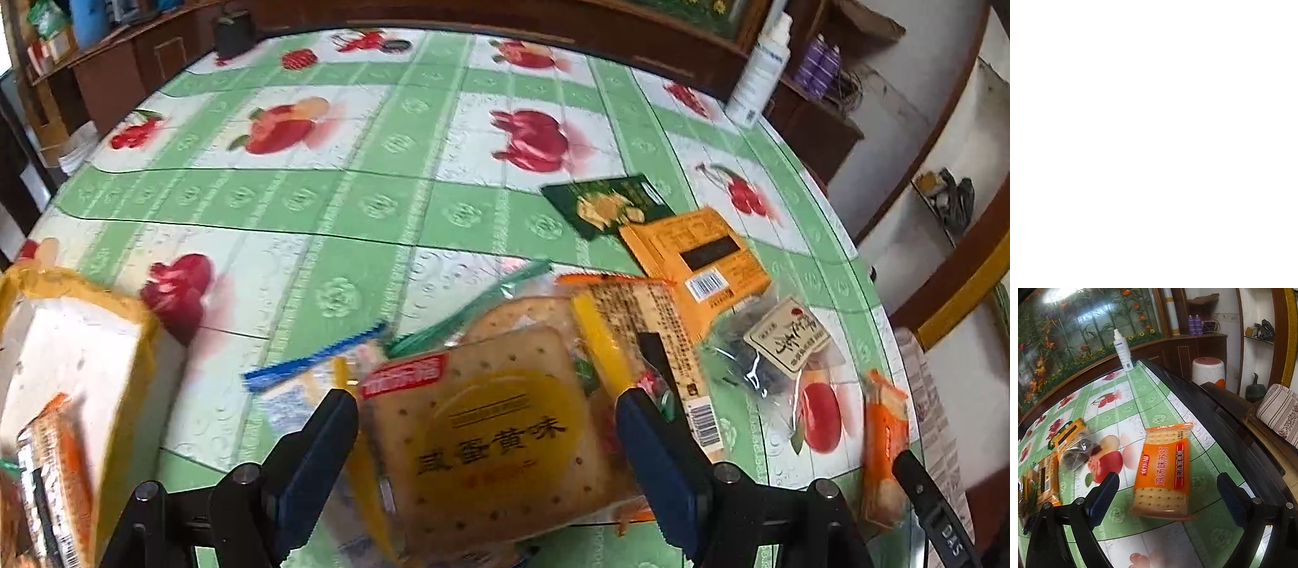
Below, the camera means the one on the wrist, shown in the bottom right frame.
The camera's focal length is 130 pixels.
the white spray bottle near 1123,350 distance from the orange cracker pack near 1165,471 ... 426mm
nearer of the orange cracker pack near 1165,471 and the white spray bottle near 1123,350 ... the orange cracker pack
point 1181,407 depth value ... 203mm
